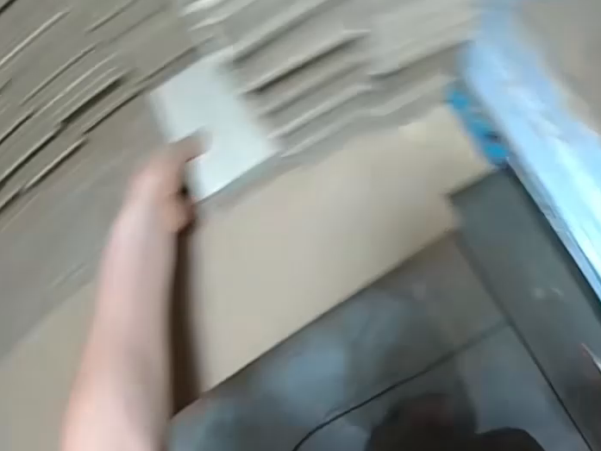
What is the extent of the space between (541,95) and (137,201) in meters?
0.483

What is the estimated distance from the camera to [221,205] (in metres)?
0.625

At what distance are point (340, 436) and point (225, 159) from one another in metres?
1.041

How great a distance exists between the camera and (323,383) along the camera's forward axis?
138.9 centimetres

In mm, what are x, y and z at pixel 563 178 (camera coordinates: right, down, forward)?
(312, -63, 580)

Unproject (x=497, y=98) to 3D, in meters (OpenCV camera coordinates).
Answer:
(0.239, -0.167, 0.623)

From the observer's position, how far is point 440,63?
0.520 meters

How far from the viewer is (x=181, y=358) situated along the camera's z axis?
1.987 feet

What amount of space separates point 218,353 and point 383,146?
30.8 cm

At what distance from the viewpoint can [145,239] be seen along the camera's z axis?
45.4 centimetres

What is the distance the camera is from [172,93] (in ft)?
1.922

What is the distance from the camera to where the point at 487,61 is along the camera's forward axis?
0.632 m

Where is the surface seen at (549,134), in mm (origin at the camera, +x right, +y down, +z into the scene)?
(297, -119, 592)

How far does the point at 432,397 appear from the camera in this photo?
137.3 cm

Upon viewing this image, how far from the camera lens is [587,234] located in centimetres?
56.5
